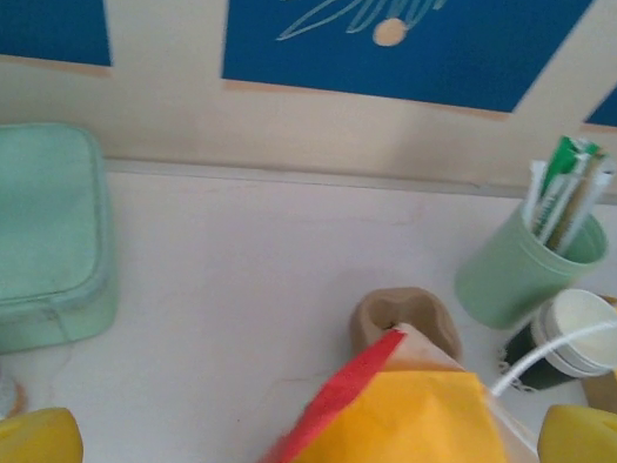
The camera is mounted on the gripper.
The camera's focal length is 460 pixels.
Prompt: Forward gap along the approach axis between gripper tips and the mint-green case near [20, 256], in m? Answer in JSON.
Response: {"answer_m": 0.306}

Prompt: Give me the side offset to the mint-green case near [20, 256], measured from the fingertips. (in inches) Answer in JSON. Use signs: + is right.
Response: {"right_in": -10.2}

